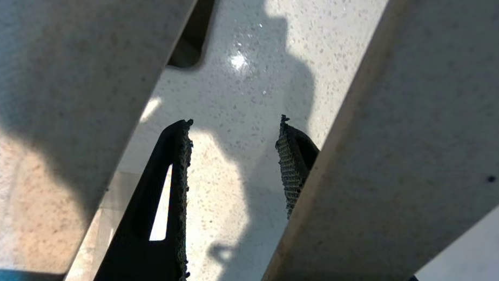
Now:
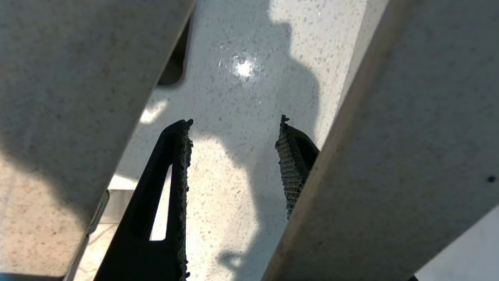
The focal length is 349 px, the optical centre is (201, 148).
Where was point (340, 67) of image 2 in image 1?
[337, 65]
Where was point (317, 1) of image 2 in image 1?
out of view
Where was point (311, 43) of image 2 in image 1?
[307, 40]
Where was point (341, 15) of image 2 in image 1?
[337, 15]
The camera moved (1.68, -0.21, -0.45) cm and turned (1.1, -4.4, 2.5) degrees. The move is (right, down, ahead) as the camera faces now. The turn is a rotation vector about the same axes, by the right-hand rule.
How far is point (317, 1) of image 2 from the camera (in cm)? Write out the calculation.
In image 1: out of view, so can't triangulate
Estimated depth ≈ 31.1 cm
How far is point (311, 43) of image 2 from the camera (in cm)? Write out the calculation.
In image 1: (307, 40)
Lens distortion: small
Corrected for the turn = (307, 40) rotated by (-1.1, 4.4, -2.5) degrees = (331, 39)
Disparity in x = 331 − 311 = 20 px
Pixels from centre = 331 − 201 = 130 px
Depth = (focal length × move right − pixels from centre × move ahead) ÷ disparity = (349 × 1.68 − 130 × (-0.45)) ÷ 20 = (586.32 − (-58.5)) ÷ 20 = 644.82 ÷ 20 = 32.2 cm
